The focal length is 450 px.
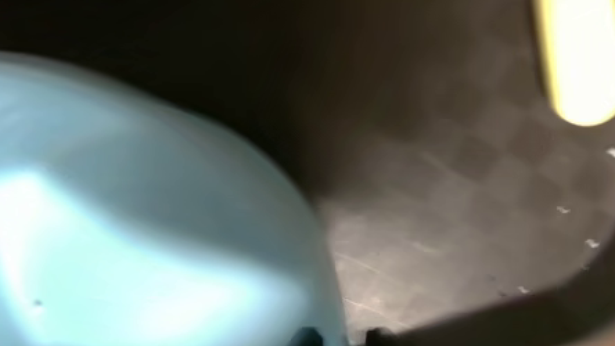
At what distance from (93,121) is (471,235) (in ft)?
0.361

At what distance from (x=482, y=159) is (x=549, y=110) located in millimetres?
24

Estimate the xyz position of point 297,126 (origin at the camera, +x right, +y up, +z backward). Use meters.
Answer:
(-0.003, 0.013, -0.127)

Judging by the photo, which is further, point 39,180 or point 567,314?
point 567,314

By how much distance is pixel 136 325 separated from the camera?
0.399 feet

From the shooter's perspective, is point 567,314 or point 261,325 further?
point 567,314

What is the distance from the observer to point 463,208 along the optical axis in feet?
0.439

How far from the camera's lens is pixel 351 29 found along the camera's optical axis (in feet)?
0.396

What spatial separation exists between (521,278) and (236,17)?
4.60 inches

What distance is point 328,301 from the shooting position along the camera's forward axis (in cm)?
13.4

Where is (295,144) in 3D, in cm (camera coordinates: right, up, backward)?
(-0.3, 0.8, -12.8)

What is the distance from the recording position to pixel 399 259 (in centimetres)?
13.7

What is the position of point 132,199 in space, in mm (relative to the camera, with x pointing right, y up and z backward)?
(-44, -7, -117)

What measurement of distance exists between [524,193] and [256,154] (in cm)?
8.1

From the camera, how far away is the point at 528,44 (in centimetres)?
12.2

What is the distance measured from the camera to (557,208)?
134 mm

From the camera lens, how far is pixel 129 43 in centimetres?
12.1

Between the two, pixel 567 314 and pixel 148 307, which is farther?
pixel 567 314

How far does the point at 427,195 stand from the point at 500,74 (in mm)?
40

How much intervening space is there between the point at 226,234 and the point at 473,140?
75mm

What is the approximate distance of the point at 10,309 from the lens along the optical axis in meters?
0.120
